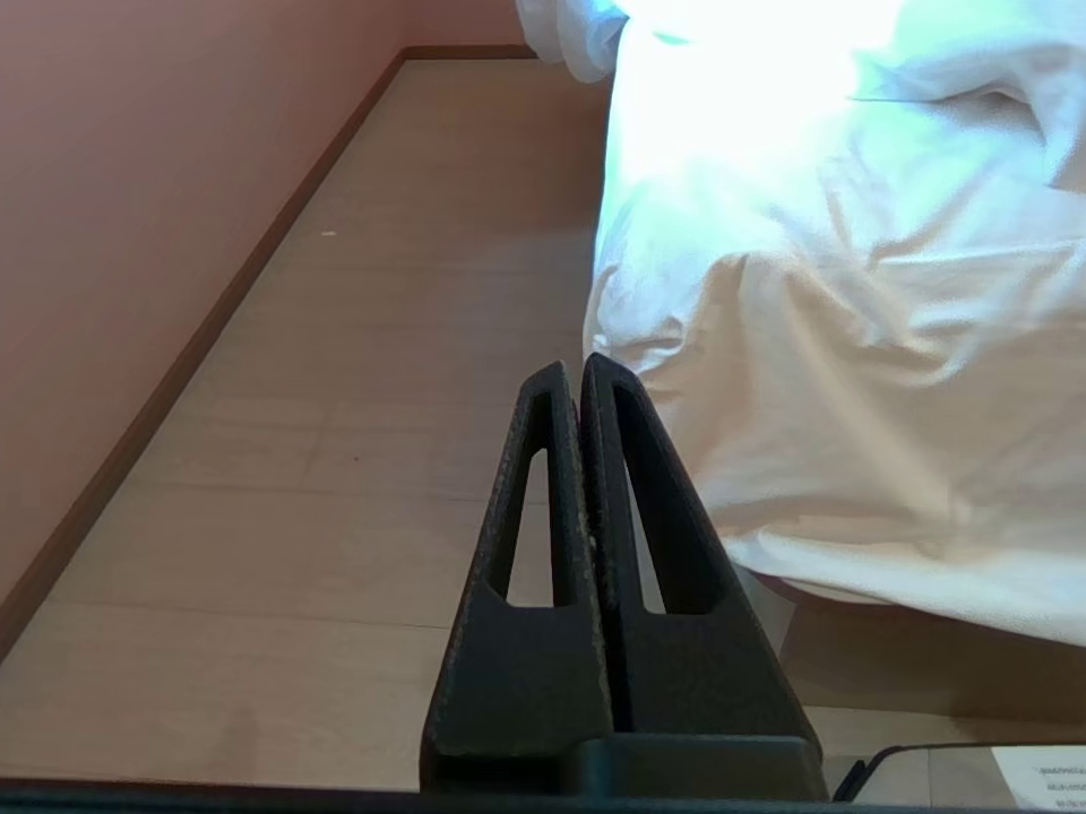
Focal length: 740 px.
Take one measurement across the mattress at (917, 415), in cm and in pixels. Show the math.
True size ≈ 32.3 cm
Edges: (895, 602), (956, 101)
Size in pixels = √((956 − 895)² + (602 − 101)²) = 505 px
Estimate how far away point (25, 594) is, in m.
0.85
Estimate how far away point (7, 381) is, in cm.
81.0
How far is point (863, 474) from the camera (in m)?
0.46
